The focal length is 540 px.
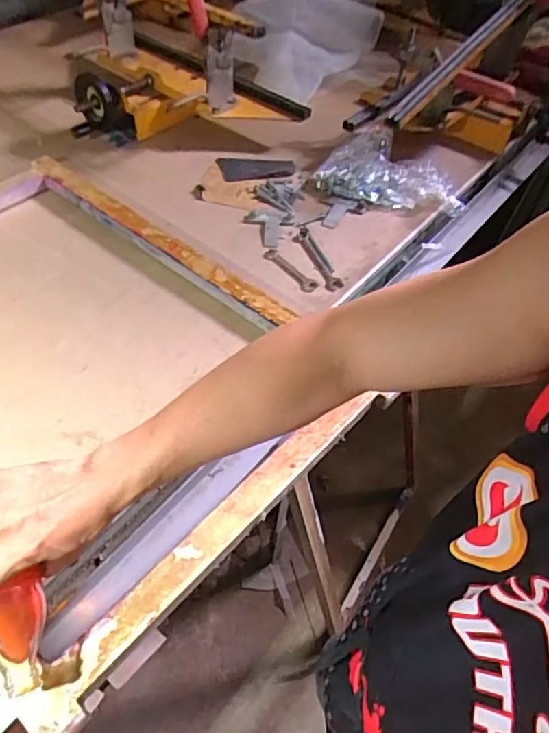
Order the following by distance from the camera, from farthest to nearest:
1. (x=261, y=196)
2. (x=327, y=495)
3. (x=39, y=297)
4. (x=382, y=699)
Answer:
(x=327, y=495), (x=261, y=196), (x=39, y=297), (x=382, y=699)

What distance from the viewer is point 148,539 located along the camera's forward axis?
1.963 feet

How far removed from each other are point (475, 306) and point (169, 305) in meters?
0.519

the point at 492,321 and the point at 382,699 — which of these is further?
the point at 382,699

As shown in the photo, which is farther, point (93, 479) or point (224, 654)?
point (224, 654)

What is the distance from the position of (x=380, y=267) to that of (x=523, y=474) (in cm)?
58.9

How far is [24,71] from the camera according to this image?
1227 mm

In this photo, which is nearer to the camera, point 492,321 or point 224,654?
point 492,321

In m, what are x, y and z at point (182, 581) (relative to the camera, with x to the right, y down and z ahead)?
(-0.090, 0.210, 0.511)

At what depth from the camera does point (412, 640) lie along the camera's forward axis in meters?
0.404

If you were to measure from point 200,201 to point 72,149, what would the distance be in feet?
0.996

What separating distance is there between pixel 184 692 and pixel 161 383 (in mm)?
914

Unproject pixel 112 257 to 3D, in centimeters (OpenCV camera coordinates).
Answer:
(-25.0, -16.6, 82.4)

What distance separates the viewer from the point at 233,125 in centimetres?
104.7

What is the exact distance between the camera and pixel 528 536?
0.998 ft

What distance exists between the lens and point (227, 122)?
1043 mm

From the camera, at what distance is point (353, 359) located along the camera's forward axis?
1.340 ft

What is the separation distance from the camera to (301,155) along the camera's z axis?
105.4cm

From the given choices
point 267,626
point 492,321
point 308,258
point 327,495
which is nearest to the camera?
point 492,321

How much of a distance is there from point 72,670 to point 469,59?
1123 mm

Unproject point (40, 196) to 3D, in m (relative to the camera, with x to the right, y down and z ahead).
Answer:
(-0.395, -0.285, 0.909)

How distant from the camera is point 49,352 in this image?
0.721 m

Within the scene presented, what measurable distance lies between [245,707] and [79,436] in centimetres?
92.1
